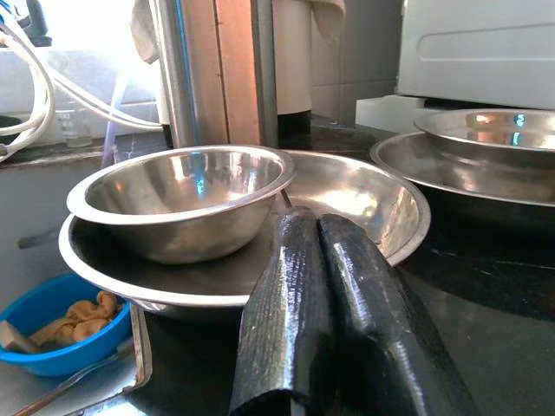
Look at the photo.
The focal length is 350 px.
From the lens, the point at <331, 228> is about 81 millimeters away.
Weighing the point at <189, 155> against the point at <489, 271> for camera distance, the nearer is the point at <489, 271>.
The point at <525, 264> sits 181 millimeters from the camera.
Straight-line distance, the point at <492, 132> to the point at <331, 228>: 262 millimeters.
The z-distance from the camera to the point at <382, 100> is 567 millimeters.
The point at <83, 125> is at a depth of 463 millimeters.
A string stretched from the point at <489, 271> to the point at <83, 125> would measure 489 millimeters.
